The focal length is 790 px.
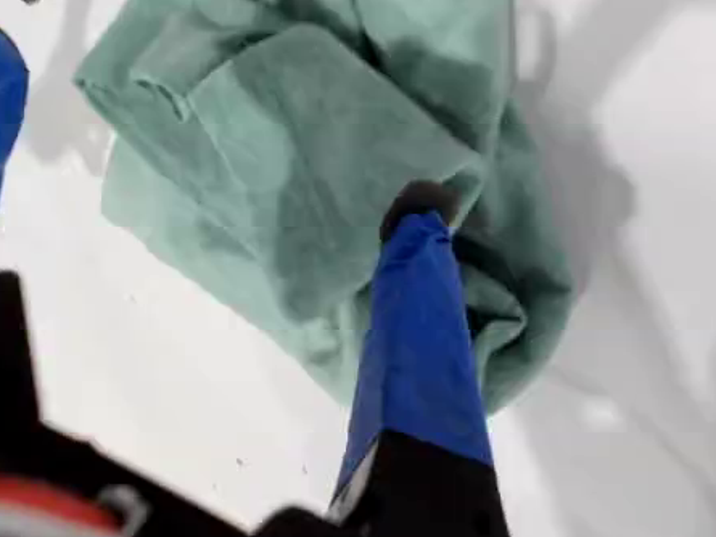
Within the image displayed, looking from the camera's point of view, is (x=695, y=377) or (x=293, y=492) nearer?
(x=695, y=377)

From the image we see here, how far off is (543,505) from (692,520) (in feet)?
0.184

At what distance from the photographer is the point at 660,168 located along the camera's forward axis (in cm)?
26.6

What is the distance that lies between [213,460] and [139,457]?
0.057 m

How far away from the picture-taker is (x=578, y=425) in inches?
11.65

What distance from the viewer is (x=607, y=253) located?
0.923ft

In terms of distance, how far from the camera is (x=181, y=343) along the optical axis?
0.416m

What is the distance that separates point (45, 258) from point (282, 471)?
203 millimetres

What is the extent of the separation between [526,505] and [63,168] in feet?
1.039

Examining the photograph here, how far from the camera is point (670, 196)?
0.873ft

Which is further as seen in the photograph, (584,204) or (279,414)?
(279,414)

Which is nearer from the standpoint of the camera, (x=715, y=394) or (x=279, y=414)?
(x=715, y=394)

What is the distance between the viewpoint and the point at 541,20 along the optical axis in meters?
0.280

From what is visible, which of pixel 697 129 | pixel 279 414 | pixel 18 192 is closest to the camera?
pixel 697 129

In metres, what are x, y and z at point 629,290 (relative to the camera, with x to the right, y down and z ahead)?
(0.097, 0.008, 0.279)

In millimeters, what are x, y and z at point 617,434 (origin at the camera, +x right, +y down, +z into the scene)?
(95, 61, 288)

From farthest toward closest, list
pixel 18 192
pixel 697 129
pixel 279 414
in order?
pixel 18 192 > pixel 279 414 > pixel 697 129

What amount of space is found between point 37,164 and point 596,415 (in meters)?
0.351

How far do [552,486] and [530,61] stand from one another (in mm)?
162

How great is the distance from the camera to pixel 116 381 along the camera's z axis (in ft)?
1.475

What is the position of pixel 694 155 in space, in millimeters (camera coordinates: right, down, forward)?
(112, -38, 260)

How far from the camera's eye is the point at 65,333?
0.471 m

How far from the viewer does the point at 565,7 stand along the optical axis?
0.903ft
